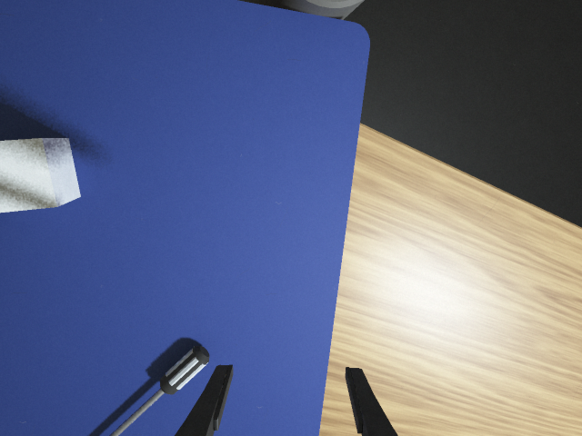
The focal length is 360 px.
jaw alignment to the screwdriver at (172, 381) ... 92 millimeters to the left, 82 millimeters down
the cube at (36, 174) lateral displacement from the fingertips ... 148 millimeters to the left
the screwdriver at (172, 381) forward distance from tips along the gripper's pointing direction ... 107 millimeters
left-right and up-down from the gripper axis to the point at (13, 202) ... 162 millimeters to the left, 65 millimeters up
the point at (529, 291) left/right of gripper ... Right
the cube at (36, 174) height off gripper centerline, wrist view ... 81 millimeters up
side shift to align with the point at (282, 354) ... 8 millimeters to the left
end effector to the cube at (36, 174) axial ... 67 millimeters
